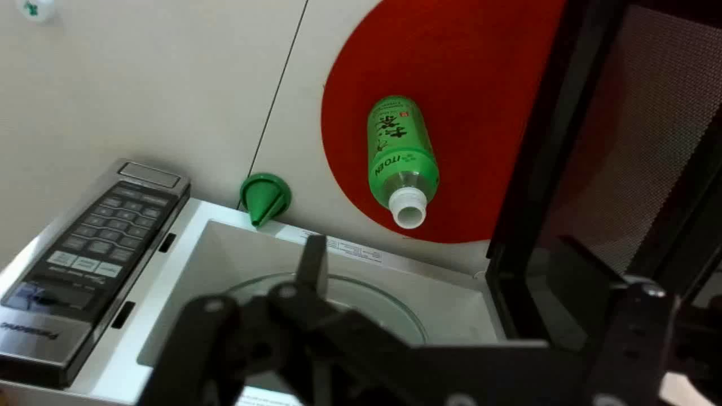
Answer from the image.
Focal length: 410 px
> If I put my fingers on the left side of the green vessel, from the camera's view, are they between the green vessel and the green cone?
Yes.
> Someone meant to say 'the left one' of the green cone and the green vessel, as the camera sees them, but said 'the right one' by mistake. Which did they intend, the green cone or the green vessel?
The green cone.
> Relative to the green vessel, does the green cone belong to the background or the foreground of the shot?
The background.
